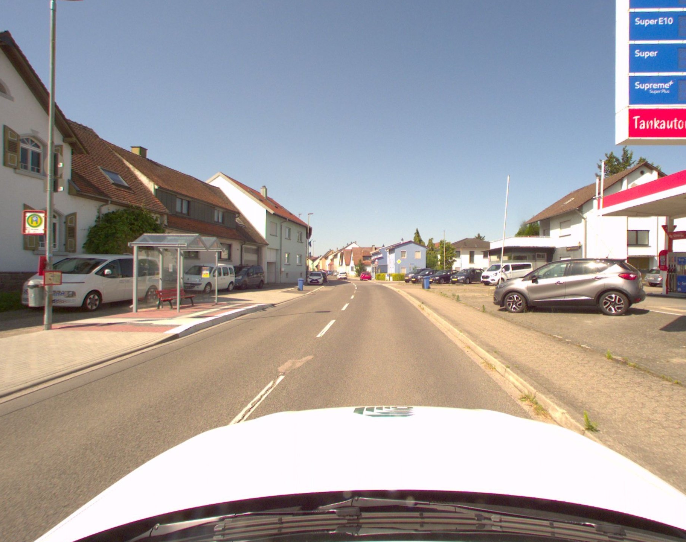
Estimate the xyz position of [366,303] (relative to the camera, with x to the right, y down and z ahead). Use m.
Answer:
(1.16, 1.49, 16.93)

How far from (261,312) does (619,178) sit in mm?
30651

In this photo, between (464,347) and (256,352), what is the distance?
158 inches

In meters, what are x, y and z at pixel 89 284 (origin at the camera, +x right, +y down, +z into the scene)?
(-8.45, 0.44, 13.21)

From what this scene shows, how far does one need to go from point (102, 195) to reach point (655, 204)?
25.5 meters

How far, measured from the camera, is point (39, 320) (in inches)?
450

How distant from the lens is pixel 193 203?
26.0 m

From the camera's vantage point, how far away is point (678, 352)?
5.03m

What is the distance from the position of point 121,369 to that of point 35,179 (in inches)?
516

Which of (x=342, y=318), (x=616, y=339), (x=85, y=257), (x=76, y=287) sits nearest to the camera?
(x=616, y=339)

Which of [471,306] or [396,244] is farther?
[396,244]

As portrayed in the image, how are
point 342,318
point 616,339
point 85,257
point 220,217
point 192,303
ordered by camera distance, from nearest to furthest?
point 616,339
point 342,318
point 85,257
point 192,303
point 220,217

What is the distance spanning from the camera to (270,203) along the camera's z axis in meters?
41.7

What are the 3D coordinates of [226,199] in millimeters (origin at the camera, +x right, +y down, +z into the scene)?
(-10894, -6766, 36143)

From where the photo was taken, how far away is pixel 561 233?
107ft

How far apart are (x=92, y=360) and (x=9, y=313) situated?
865 centimetres

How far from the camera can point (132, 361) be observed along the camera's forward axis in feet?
22.6

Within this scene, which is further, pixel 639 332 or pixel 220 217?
pixel 220 217

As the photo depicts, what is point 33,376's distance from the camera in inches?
232

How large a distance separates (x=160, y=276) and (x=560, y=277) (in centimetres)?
1386

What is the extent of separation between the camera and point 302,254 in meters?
47.1

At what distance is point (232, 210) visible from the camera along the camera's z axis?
1217 inches

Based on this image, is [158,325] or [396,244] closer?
[158,325]
